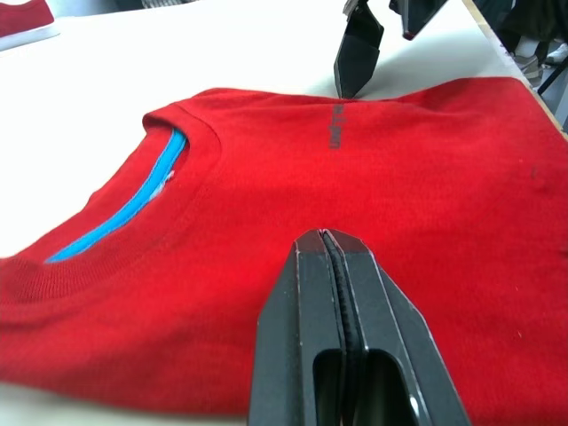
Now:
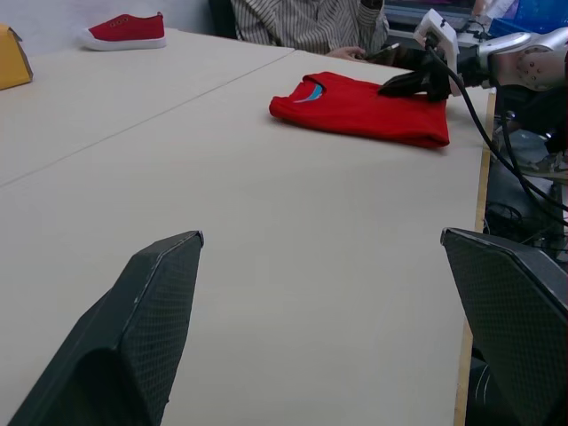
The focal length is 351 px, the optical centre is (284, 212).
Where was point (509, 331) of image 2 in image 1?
on the gripper
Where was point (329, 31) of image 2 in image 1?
out of view
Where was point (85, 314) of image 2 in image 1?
on the gripper
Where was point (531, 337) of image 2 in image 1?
on the gripper
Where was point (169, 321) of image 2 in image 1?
on the gripper
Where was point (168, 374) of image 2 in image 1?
on the gripper
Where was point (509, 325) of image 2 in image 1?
on the gripper
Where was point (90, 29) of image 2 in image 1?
out of view
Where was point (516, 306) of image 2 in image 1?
on the gripper
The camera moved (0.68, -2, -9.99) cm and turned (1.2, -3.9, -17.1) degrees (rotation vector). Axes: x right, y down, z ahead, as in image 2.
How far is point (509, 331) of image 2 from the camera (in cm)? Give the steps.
Same point in image 1: it moves with the camera, so can't triangulate
Depth: about 7.1 cm
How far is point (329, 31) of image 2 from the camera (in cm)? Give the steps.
Same point in image 1: out of view, so can't triangulate
Depth: about 101.8 cm
